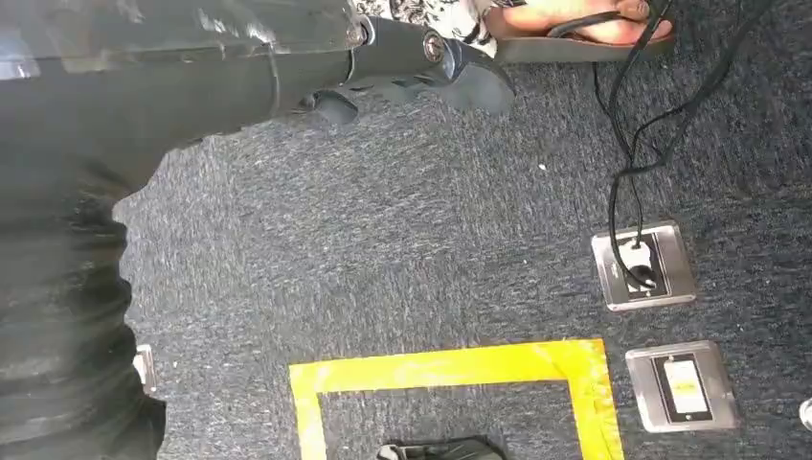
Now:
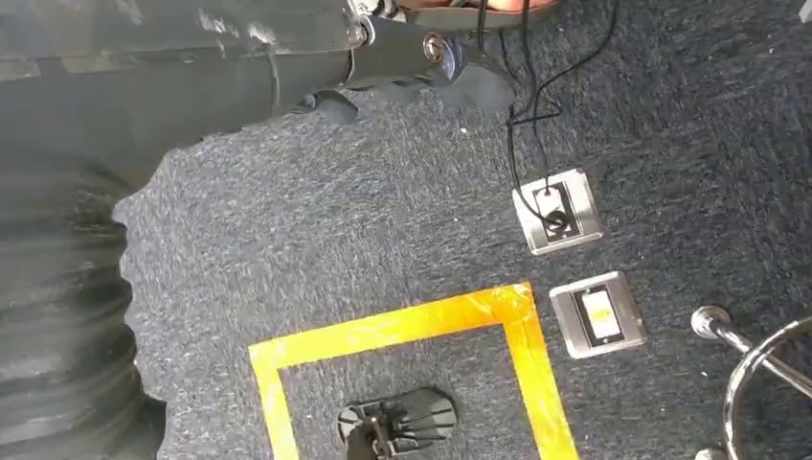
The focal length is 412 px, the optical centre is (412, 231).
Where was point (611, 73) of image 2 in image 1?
[721, 119]
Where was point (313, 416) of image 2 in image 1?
[350, 448]
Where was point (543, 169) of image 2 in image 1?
[630, 217]
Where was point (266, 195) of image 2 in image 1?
[323, 212]
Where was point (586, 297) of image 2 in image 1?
[669, 365]
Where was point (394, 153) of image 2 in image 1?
[464, 183]
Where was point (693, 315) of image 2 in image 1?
[803, 405]
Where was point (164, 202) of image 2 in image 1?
[218, 208]
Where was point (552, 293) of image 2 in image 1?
[629, 355]
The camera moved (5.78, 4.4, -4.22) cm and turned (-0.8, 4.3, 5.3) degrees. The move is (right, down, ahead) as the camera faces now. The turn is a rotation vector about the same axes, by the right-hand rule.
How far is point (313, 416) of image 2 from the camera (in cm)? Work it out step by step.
Same point in image 1: (350, 448)
Lens distortion: small
Corrected for the turn = (350, 448) rotated by (0.8, -4.3, -5.3) degrees = (339, 450)
Shift in y = 450 − 416 = 34 px
Pixels from centre = 450 − 231 = 219 px
Depth = (focal length × move down − pixels from centre × move ahead) / shift = (412 × 4.4 − 219 × (-4.22)) / 34 = (1812.8 − (-924.18)) / 34 = 2736.98 / 34 = 80.5 cm
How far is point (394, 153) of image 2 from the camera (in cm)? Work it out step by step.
Same point in image 1: (464, 183)
Lens distortion: small
Corrected for the turn = (464, 183) rotated by (0.8, -4.3, -5.3) degrees = (428, 174)
Shift in x = 428 − 394 = 34 px
Pixels from centre = 428 − 412 = 16 px
Depth = (focal length × move right − pixels from centre × move ahead) / shift = (412 × 5.78 − 16 × (-4.22)) / 34 = (2381.36 − (-67.52)) / 34 = 2448.88 / 34 = 72.0 cm
